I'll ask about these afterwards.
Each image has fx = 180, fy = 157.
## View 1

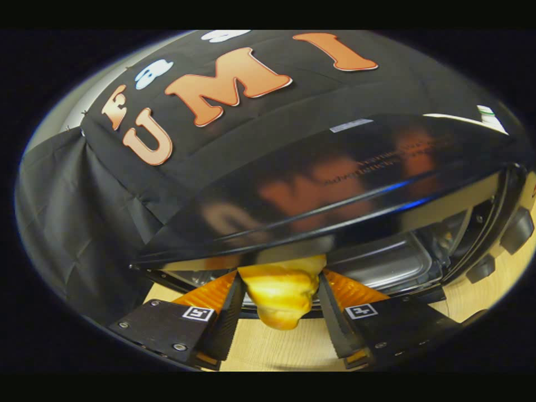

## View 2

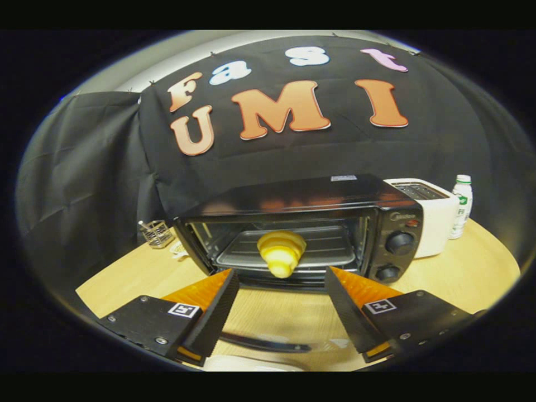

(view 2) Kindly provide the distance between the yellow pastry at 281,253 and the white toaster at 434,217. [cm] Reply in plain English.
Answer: About 25.9cm apart.
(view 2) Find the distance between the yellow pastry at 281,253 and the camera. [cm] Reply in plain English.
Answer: It's 24.4cm away.
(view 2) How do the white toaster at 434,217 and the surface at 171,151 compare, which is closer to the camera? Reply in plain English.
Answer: It's the white toaster at 434,217.
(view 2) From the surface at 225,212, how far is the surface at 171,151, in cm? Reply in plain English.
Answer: Somewhere around 105.9cm.
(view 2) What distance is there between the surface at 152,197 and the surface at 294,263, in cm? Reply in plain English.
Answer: Roughly 131.3cm in a straight line.
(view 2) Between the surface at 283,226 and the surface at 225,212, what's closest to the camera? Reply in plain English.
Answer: Should be the surface at 225,212.
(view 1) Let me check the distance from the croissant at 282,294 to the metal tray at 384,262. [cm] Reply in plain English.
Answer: Somewhere around 9.7cm.
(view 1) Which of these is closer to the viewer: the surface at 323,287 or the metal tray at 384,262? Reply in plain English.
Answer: The surface at 323,287 is the nearer one.
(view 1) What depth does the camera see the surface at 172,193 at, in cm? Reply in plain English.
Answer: The depth is 97.1cm.
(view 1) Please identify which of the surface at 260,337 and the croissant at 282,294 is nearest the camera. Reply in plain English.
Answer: The croissant at 282,294 is closer.
